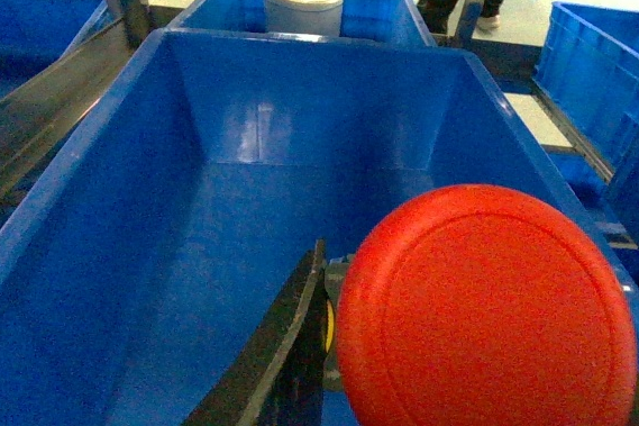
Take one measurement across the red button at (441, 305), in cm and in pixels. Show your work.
Physical span ≈ 4.0 cm
Opposite edges: (338, 305), (628, 305)
Span in pixels = 628 - 338 = 290 px
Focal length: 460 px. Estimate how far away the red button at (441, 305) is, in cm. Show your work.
Depth = focal length * physical span / span in pixels = 460 * 4.0 / 290 = 6.3 cm
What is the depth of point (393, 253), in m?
0.064
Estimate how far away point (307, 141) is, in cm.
57.5
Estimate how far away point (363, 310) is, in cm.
6.2
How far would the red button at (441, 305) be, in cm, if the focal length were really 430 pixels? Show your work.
Depth = focal length * physical span / span in pixels = 430 * 4.0 / 290 = 5.9 cm
